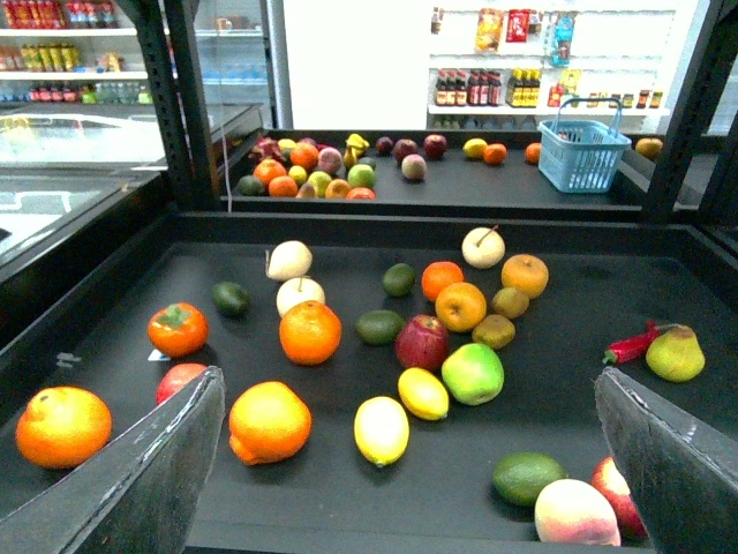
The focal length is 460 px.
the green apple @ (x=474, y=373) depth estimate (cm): 61.8
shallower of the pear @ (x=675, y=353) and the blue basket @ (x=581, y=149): pear
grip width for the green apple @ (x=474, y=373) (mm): 83
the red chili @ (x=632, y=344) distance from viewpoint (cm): 72.5
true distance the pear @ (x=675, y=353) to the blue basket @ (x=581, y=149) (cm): 87.9
